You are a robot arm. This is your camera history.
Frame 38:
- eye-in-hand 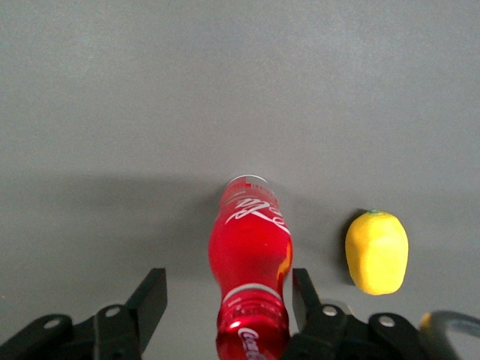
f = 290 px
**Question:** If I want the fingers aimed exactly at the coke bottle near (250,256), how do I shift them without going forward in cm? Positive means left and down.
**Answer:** [-1.3, -1.7]

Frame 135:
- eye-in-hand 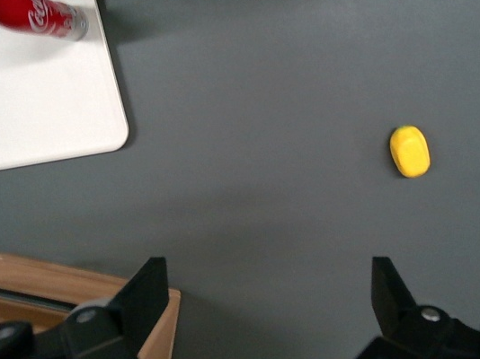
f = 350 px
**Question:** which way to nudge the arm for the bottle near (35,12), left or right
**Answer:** left

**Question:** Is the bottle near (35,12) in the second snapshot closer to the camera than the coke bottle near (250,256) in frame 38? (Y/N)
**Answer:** N

